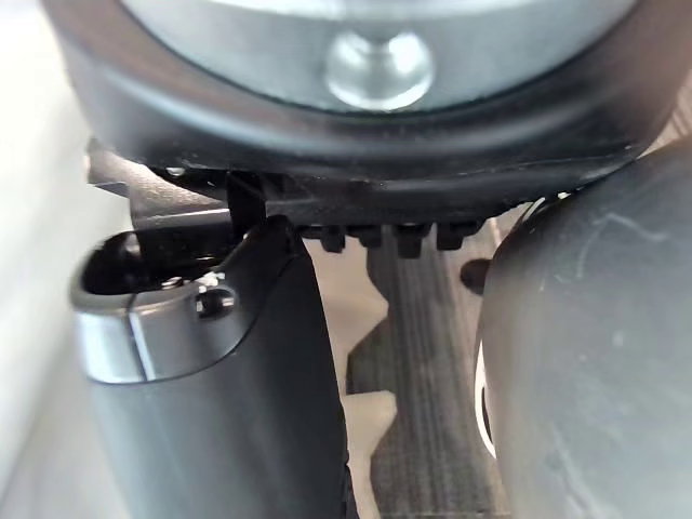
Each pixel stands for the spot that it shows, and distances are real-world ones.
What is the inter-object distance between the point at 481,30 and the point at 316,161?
0.029 metres

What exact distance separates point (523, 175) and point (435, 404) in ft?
1.922

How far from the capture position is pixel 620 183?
7.2cm

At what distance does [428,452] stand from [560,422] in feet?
1.835

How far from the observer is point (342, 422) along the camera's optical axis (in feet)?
0.278

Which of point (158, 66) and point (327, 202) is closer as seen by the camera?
point (158, 66)

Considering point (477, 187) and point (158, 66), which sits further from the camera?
point (477, 187)

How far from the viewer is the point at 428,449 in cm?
55.0

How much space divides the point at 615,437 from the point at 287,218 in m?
0.078

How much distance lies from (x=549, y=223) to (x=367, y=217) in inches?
1.81

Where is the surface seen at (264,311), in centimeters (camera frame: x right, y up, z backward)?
(-1.5, -0.8, -5.7)

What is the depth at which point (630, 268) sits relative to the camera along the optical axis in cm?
6.6

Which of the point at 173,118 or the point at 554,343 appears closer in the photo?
the point at 173,118

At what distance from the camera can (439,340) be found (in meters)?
0.614

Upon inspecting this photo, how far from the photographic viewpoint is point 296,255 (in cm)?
7.0

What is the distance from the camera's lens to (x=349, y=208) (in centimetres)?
7.8

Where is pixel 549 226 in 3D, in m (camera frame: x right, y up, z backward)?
(0.049, 0.010, -0.082)

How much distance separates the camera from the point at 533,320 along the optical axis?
7.8 centimetres

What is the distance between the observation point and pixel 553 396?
0.233 ft

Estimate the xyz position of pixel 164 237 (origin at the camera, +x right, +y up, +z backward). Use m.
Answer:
(-0.037, 0.005, -0.064)

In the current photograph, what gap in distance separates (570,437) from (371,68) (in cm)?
8.1
